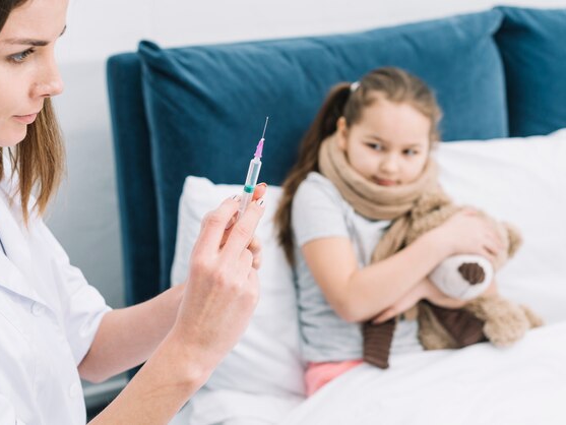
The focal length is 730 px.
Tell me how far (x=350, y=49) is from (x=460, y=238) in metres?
0.54

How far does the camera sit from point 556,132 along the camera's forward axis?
1880 mm

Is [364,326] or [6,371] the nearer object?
[6,371]

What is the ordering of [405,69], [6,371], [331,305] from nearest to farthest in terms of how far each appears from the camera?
[6,371] < [331,305] < [405,69]

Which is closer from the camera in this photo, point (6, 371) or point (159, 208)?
point (6, 371)

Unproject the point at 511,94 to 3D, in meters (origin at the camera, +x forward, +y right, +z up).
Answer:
(1.96, 0.61, 0.32)

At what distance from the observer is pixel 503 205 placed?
5.44 feet

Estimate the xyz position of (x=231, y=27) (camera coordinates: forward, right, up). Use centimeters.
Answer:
(176, -12, 44)

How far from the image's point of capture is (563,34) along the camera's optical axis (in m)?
1.94

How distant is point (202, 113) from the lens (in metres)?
1.49

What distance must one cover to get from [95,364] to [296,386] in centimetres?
44

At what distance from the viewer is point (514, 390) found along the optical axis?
1225mm

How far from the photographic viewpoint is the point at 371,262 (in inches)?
57.3

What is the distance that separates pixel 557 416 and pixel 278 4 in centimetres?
114

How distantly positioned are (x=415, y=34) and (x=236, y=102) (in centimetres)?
52

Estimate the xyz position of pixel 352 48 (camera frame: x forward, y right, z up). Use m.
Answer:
(1.68, 0.16, 0.38)

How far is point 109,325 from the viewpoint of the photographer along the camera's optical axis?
45.1 inches

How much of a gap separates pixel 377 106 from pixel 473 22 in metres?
0.54

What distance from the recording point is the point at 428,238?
4.60 ft

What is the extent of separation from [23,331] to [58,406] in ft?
0.44

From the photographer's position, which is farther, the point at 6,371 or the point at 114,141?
the point at 114,141

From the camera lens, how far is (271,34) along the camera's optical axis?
1821 millimetres

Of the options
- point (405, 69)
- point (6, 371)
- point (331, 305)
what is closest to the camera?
point (6, 371)
